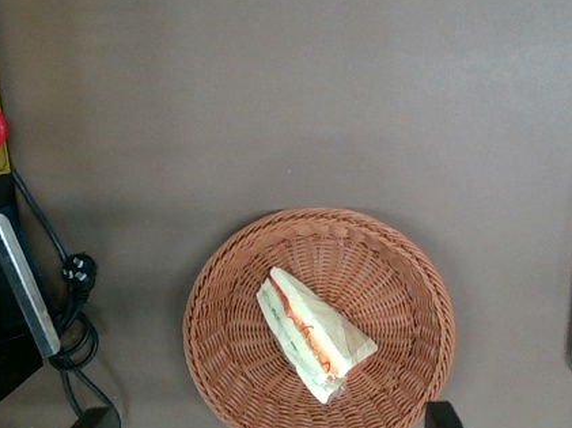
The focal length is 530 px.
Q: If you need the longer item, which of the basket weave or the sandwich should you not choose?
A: The sandwich.
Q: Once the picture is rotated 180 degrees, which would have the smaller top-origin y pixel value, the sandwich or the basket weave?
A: The sandwich.
